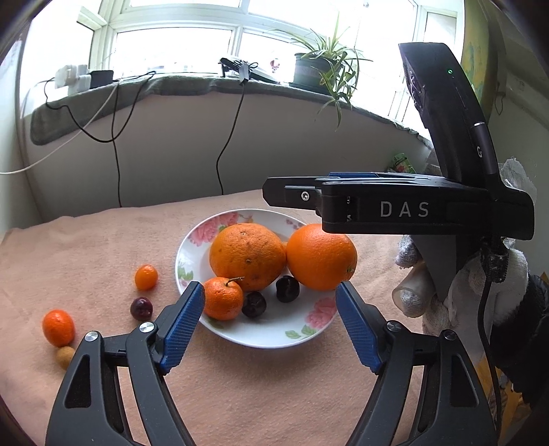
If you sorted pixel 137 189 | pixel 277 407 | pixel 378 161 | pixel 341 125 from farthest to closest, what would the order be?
pixel 378 161
pixel 341 125
pixel 137 189
pixel 277 407

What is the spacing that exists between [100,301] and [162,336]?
16.9 centimetres

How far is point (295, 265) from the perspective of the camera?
0.190 metres

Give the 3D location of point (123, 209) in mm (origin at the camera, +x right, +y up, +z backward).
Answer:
(-230, 29, -272)

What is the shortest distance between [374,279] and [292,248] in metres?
0.143

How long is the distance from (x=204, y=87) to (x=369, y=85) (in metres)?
1.603

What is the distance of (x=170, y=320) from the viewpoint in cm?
7.7

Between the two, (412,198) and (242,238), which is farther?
(242,238)

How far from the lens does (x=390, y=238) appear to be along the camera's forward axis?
1.121 feet

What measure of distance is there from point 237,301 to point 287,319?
57mm

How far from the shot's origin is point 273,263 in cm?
18.6

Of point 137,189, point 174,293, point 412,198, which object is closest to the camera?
point 412,198

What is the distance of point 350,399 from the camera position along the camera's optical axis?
133 mm

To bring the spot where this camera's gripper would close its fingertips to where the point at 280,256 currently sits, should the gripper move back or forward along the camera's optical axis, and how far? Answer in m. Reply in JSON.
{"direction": "forward", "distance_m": 0.061}

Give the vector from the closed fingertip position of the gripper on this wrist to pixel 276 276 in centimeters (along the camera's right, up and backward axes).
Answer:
(0.6, -1.0, -6.3)

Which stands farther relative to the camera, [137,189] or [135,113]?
[137,189]

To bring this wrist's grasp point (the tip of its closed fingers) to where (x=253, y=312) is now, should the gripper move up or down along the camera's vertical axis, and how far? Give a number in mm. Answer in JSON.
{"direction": "down", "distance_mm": 41}

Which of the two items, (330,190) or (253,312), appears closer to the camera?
(330,190)

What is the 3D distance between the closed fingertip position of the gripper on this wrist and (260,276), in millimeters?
51

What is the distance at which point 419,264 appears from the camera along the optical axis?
123mm

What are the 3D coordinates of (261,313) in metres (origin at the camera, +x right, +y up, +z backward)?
(-0.008, -0.079, -0.183)

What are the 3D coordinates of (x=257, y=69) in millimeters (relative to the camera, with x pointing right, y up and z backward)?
(-44, 527, -555)

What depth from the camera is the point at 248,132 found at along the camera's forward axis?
42.8 centimetres

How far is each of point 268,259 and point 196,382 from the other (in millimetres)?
126

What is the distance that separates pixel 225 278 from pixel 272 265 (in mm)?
43

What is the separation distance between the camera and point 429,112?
7.3 cm

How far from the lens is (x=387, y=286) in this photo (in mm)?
247
